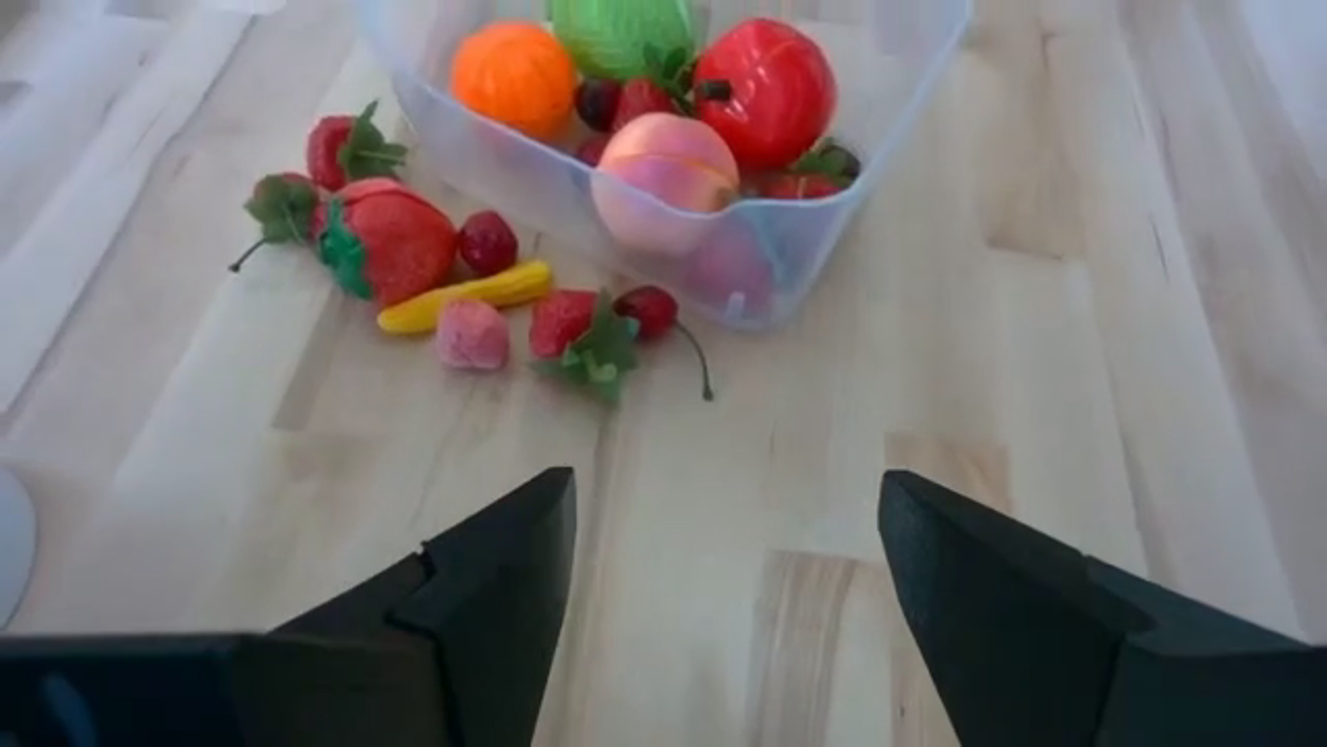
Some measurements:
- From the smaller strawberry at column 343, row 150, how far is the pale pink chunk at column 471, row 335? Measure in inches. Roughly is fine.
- about 4in
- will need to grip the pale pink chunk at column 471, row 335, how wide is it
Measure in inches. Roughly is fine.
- about 1in
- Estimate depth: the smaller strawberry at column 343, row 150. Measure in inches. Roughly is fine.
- about 10in
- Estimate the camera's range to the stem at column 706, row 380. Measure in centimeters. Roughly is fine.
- about 25cm
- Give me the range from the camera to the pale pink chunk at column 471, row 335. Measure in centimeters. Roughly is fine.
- about 23cm
